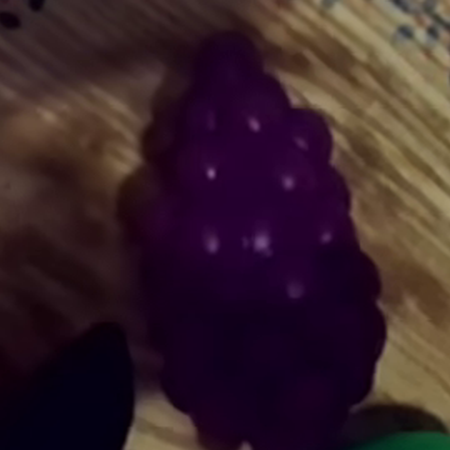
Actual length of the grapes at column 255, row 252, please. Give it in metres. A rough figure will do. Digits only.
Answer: 0.10
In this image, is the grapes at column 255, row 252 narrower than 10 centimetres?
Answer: Yes
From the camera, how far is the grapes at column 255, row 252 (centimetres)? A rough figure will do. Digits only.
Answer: 16
